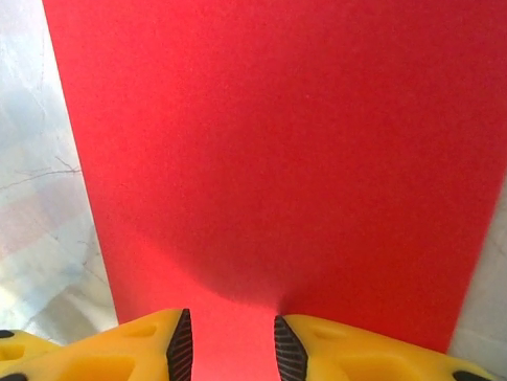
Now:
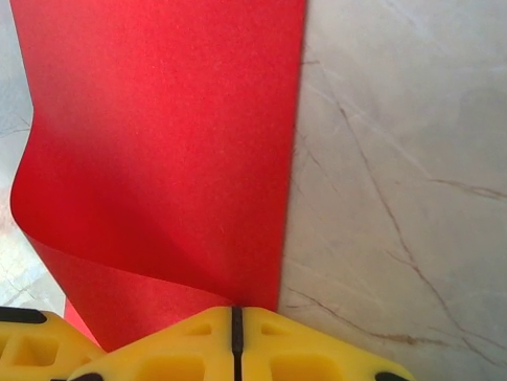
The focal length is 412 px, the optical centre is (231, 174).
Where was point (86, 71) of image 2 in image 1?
[164, 106]
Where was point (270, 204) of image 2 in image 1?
[449, 267]
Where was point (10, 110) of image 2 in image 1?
[44, 149]
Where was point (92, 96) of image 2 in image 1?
[172, 136]
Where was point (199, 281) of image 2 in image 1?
hidden
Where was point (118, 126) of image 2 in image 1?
[212, 171]
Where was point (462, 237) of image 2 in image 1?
out of view
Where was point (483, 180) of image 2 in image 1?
out of view
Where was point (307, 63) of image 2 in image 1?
out of view
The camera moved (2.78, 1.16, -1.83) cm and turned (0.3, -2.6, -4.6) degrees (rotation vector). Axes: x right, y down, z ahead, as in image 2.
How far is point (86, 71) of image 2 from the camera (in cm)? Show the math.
Same point in image 1: (164, 106)
Lens distortion: small
Corrected for the turn = (164, 106) rotated by (-0.3, 2.6, 4.6) degrees = (189, 104)
Parallax in x = 189 - 86 = 103 px
Pixels from centre = 189 - 231 = -42 px
Depth = (focal length × move right - pixels from centre × move ahead) / parallax = (412 × 2.78 - (-42) × (-1.83)) / 103 = (1145.36 - 76.86) / 103 = 1068.5 / 103 = 10.4 cm
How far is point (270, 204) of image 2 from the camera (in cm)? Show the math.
Same point in image 1: (449, 267)
Lens distortion: small
Corrected for the turn = (449, 267) rotated by (-0.3, 2.6, 4.6) degrees = (465, 290)
Parallax in x = 465 - 270 = 195 px
Pixels from centre = 465 - 231 = 234 px
Depth = (focal length × move right - pixels from centre × move ahead) / parallax = (412 × 2.78 - 234 × (-1.83)) / 195 = (1145.36 - (-428.22)) / 195 = 1573.58 / 195 = 8.1 cm
